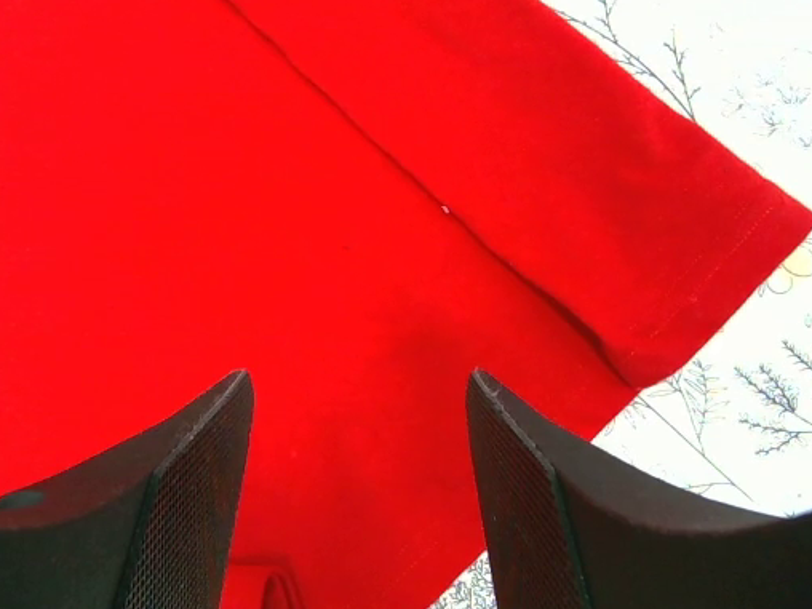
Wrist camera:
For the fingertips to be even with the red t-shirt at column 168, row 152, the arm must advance fourteen centimetres.
